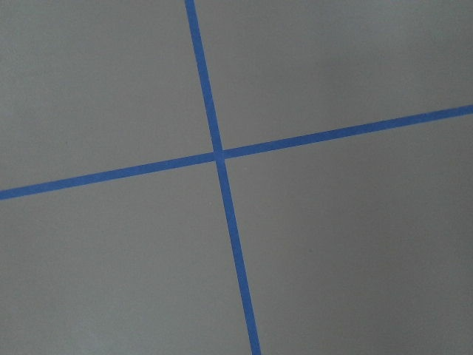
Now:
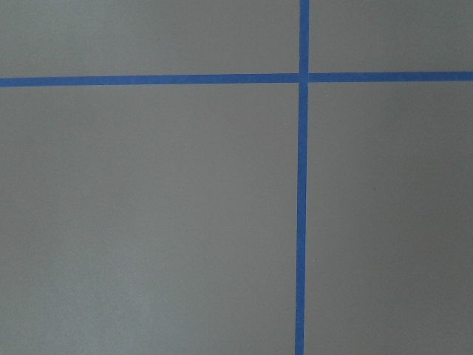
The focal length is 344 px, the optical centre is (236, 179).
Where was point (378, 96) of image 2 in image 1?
[293, 160]
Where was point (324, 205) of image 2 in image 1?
[265, 276]
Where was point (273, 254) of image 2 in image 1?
[224, 337]
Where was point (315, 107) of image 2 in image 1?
[235, 181]
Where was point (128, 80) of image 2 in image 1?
[41, 188]
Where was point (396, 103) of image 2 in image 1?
[312, 164]
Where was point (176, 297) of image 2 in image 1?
out of view
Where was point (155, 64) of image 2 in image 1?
[67, 167]
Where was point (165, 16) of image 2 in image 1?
[69, 118]
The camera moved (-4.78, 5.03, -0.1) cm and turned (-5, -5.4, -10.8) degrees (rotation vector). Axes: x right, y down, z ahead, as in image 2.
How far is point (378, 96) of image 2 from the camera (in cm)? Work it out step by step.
Same point in image 1: (293, 160)
Lens distortion: small
Corrected for the turn = (293, 160) rotated by (5, 5.4, 10.8) degrees = (333, 144)
Parallax in y = 144 − 96 = 48 px
Pixels from centre = 144 − 179 = -35 px
Depth = (focal length × move down − pixels from centre × move ahead) / parallax = (344 × 5.03 − (-35) × (-0.1)) / 48 = (1730.32 − 3.5) / 48 = 1726.82 / 48 = 36.0 cm
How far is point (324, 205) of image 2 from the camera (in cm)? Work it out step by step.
Same point in image 1: (265, 276)
Lens distortion: small
Corrected for the turn = (265, 276) rotated by (5, 5.4, 10.8) degrees = (281, 252)
Parallax in y = 252 − 205 = 47 px
Pixels from centre = 252 − 179 = 73 px
Depth = (focal length × move down − pixels from centre × move ahead) / parallax = (344 × 5.03 − 73 × (-0.1)) / 47 = (1730.32 − (-7.3)) / 47 = 1737.62 / 47 = 37.0 cm
